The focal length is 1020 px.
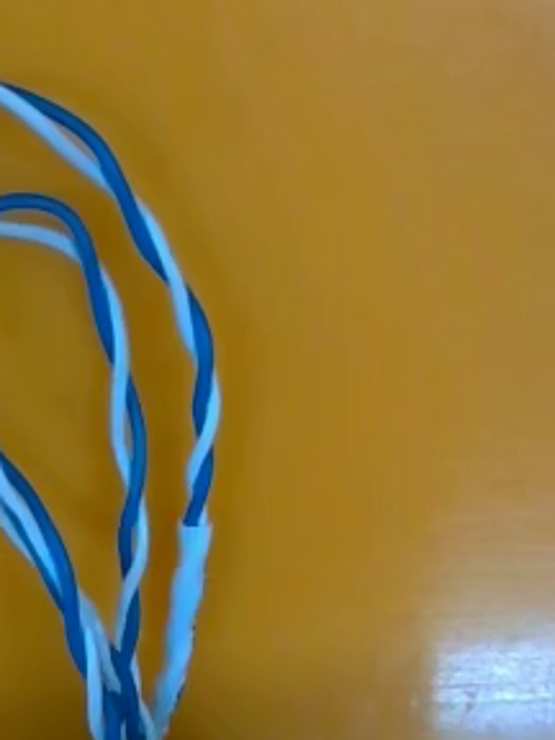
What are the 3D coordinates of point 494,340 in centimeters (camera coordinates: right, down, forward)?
(1.8, -0.2, 8.8)

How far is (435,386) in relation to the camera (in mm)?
89

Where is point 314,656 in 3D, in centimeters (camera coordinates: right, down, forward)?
(0.3, 2.7, 9.8)

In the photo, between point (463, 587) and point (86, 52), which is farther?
point (463, 587)

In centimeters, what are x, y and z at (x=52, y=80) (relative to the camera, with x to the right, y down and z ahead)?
(-1.7, -2.2, 7.4)

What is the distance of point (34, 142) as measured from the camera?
0.076 meters

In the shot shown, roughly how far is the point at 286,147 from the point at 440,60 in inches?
0.52

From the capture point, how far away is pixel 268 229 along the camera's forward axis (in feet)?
0.266

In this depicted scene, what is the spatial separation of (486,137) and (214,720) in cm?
6.0

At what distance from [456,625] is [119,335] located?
43 millimetres

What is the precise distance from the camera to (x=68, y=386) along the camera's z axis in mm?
84

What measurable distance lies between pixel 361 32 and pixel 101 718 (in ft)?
0.216

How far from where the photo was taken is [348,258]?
8.3 centimetres

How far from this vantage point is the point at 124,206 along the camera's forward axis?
3.09 inches

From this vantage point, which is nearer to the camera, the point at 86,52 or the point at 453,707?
the point at 86,52

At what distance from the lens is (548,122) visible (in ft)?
0.267

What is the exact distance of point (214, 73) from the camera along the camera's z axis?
7.6cm

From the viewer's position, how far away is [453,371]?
3.48 inches

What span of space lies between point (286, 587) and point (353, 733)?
1.9 centimetres

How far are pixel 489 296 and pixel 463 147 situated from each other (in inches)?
0.50
